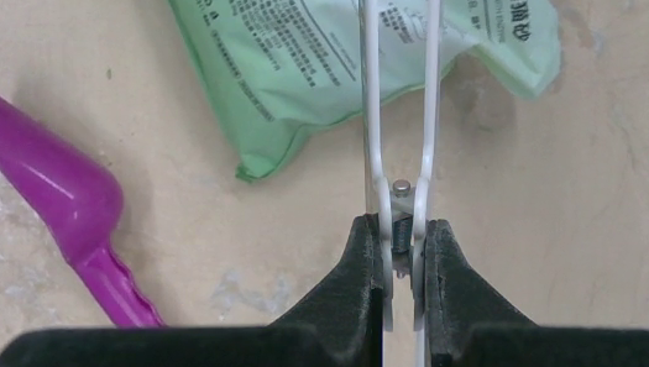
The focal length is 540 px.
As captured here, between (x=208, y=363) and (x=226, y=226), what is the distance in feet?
1.235

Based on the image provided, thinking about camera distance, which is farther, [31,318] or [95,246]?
[31,318]

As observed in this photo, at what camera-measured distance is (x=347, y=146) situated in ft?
1.353

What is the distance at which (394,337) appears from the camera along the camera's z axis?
0.088 m

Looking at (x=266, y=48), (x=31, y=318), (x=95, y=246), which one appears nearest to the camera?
(x=266, y=48)

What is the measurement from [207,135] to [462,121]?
0.196 m

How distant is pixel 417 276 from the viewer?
0.106 meters

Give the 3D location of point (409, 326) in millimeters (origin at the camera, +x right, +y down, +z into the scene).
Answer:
(18, 30, 113)

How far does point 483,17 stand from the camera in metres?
0.302

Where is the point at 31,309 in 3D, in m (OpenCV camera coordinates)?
(-0.192, 0.084, 0.393)

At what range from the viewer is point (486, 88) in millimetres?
424

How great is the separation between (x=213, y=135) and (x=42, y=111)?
10.7 cm

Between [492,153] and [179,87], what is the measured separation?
244mm

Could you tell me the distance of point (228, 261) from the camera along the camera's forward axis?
1.336 ft

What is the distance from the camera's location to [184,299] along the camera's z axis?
405mm

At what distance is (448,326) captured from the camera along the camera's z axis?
0.246 ft

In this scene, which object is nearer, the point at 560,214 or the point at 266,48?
the point at 266,48

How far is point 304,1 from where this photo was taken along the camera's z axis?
29.5cm

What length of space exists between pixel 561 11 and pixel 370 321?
0.431 m

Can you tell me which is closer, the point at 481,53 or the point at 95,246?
the point at 481,53

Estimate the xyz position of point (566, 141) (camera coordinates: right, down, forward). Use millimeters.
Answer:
(209, -36, 437)

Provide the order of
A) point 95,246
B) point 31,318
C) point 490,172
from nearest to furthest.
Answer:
point 95,246 → point 31,318 → point 490,172

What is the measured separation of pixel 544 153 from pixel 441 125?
0.096m
